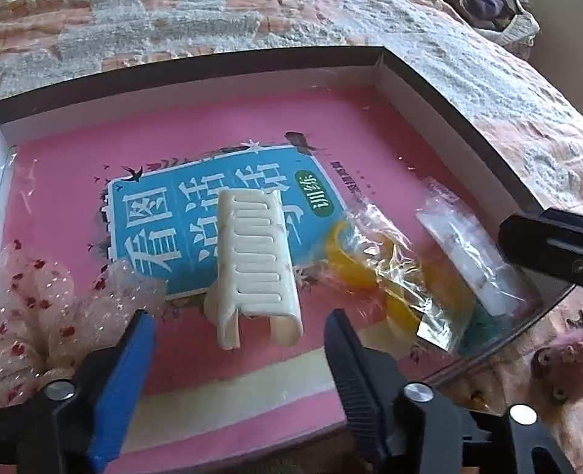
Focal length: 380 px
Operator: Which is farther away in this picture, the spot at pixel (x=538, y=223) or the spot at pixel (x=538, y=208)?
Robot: Probably the spot at pixel (x=538, y=208).
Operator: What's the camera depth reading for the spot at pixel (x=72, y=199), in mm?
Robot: It's about 185 mm away.
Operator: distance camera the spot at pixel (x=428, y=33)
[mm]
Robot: Close to 424 mm.
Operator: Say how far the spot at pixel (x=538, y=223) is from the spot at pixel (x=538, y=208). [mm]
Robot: Straight line: 80 mm.
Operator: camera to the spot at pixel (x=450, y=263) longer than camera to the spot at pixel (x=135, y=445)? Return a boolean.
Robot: True
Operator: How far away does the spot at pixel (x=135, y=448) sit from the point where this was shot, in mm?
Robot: The spot at pixel (x=135, y=448) sits about 118 mm away.
